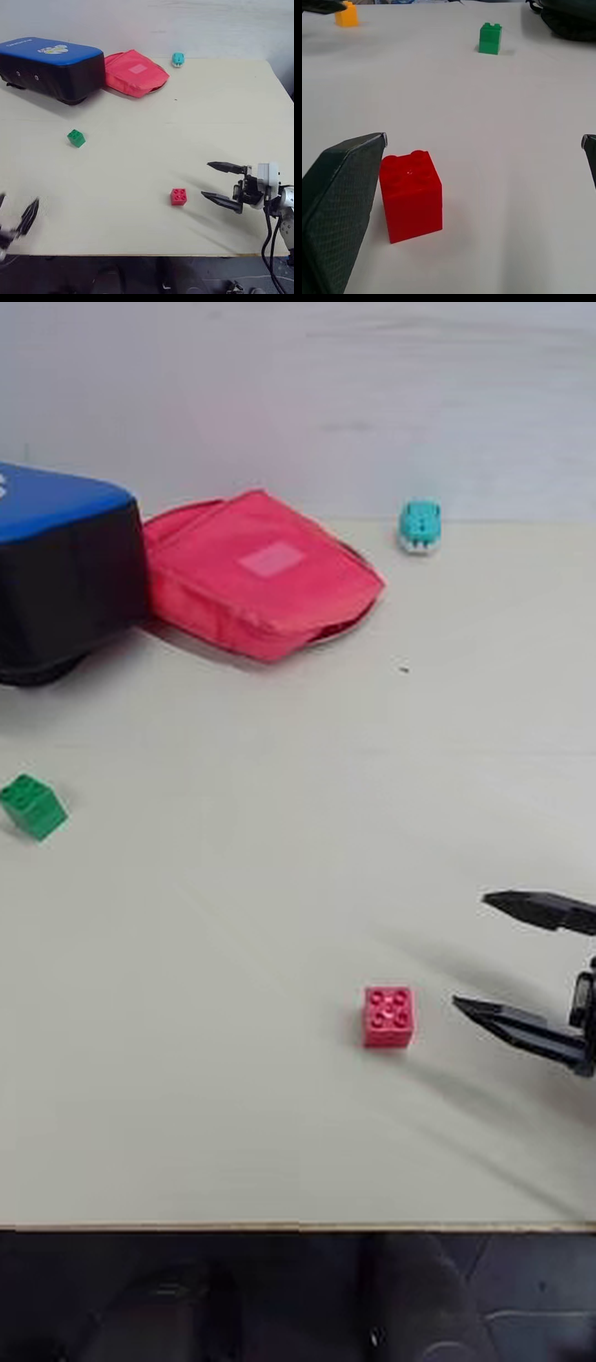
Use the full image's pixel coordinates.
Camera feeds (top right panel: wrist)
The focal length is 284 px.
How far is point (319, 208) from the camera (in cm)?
5.7
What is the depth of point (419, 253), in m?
0.156
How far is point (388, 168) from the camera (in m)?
0.157
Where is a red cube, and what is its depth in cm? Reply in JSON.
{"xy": [412, 195], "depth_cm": 14.7}
